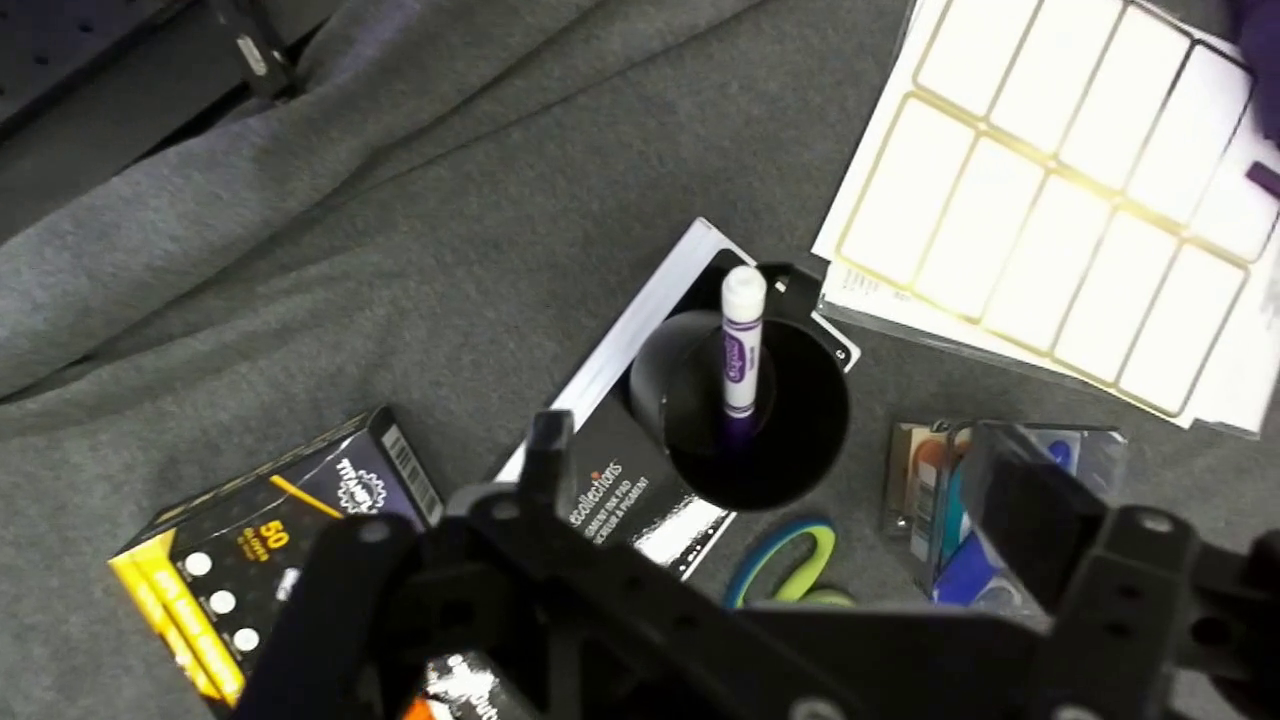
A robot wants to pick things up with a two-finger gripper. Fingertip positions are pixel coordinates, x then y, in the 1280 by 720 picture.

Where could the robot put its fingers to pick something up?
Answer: [[779, 608], [781, 502]]

